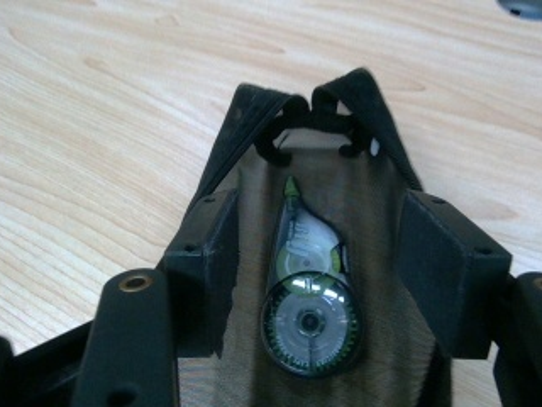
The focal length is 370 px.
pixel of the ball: ball not visible
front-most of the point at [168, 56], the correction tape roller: correction tape roller
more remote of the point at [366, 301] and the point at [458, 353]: point at [366, 301]
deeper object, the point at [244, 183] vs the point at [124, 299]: point at [244, 183]
